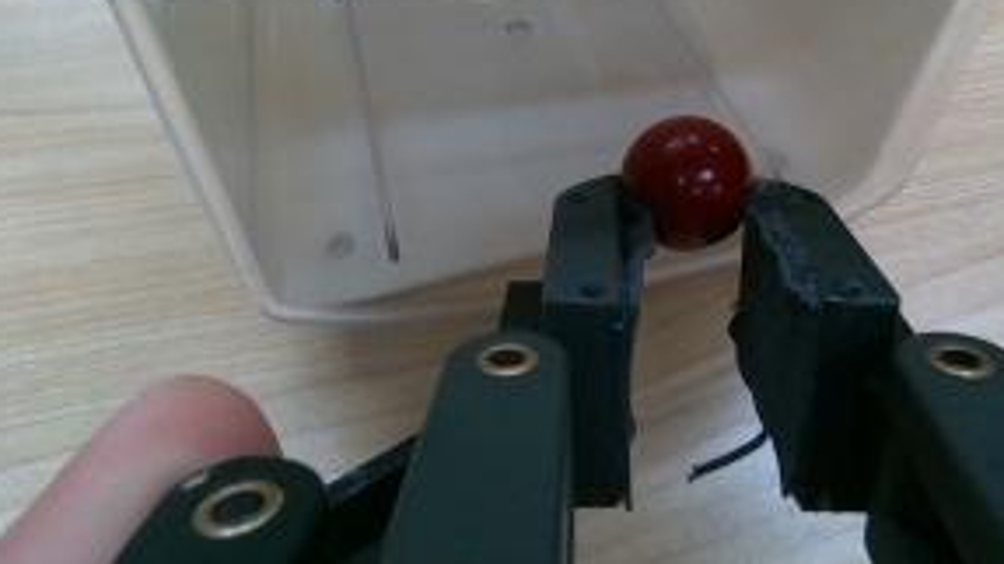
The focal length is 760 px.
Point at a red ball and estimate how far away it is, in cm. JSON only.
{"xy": [687, 169], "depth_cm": 10.5}
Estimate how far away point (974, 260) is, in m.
0.182
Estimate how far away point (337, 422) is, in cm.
14.2
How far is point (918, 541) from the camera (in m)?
0.071
